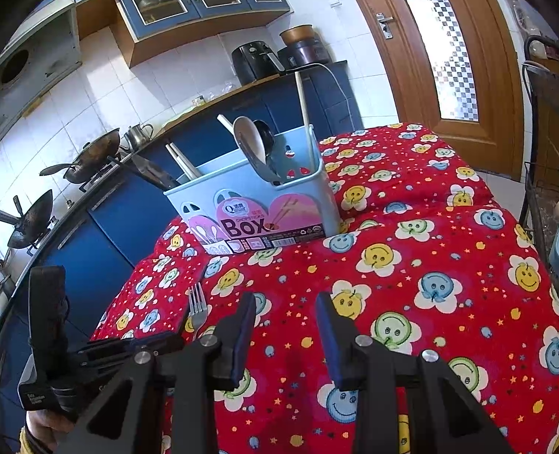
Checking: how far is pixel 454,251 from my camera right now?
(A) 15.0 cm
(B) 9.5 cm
(A)
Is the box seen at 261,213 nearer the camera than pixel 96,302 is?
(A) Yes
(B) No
(A)
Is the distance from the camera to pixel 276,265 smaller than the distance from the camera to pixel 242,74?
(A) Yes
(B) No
(A)
